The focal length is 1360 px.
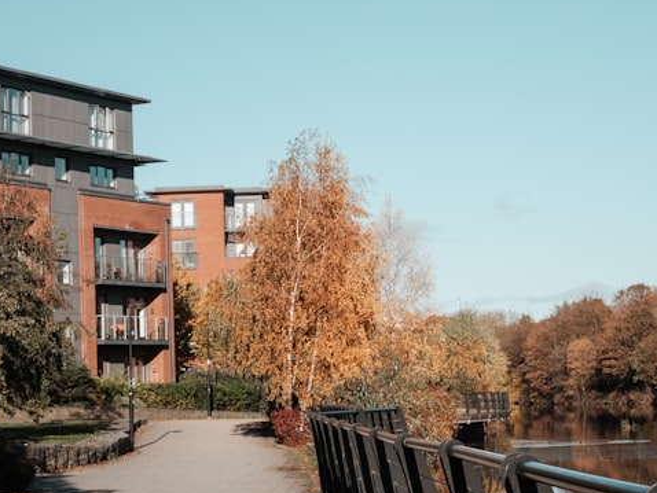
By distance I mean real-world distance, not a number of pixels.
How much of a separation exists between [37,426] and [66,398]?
6987 millimetres

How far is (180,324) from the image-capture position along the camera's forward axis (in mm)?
78503

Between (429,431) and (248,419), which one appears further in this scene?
(248,419)

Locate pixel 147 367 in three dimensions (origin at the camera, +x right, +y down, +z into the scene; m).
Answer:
(-9.19, 6.18, 69.96)

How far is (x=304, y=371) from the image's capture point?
1534 inches

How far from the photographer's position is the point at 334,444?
10.5 metres

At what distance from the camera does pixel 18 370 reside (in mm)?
27899

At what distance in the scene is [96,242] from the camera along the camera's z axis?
221ft

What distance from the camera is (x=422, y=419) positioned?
3638 cm

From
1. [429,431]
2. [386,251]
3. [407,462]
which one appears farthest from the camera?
[386,251]

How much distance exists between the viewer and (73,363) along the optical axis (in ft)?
165

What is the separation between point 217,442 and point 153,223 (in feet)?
108

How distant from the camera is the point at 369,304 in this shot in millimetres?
39240

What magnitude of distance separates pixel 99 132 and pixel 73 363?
22332 millimetres

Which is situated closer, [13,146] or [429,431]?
[429,431]

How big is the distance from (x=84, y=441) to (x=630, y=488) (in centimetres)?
3060

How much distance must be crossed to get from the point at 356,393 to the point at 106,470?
10336 mm

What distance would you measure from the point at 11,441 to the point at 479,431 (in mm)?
32298

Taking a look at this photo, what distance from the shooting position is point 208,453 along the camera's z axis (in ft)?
110

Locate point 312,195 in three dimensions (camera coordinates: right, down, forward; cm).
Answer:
(-46, -150, 4027)

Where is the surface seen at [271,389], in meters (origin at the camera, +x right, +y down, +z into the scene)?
(-1.66, 4.19, 39.96)

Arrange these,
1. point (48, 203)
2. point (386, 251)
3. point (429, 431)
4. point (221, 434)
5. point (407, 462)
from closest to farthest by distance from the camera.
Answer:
point (407, 462) < point (429, 431) < point (221, 434) < point (386, 251) < point (48, 203)

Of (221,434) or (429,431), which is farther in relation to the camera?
(221,434)
